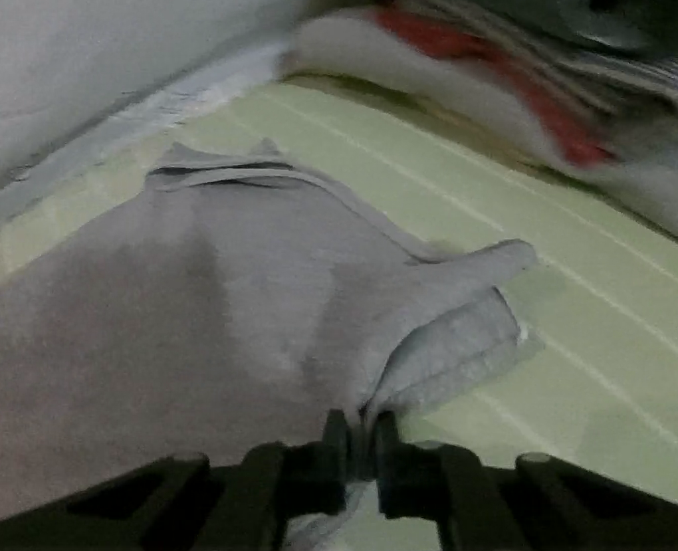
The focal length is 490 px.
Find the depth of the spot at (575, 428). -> 15.6 centimetres
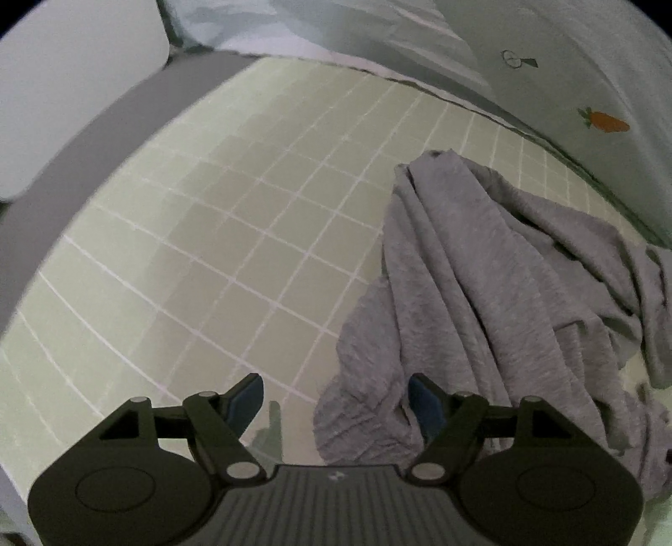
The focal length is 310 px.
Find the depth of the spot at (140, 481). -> 4.8 centimetres
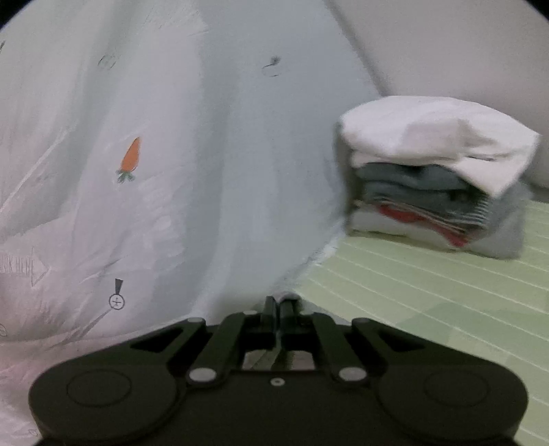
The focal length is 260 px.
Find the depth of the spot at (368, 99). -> 51.0 centimetres
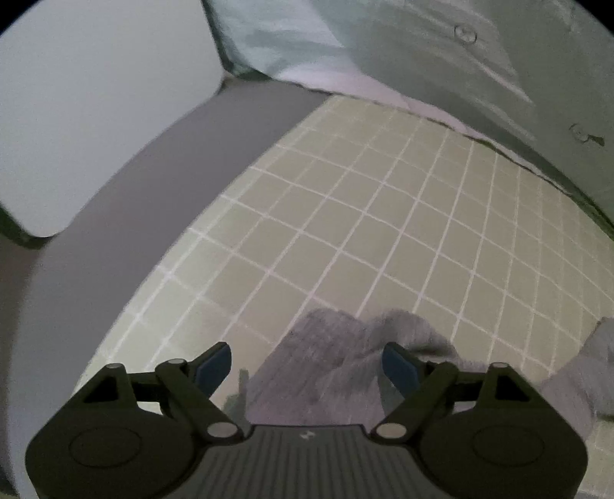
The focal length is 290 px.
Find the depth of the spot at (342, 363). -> 18.9 centimetres
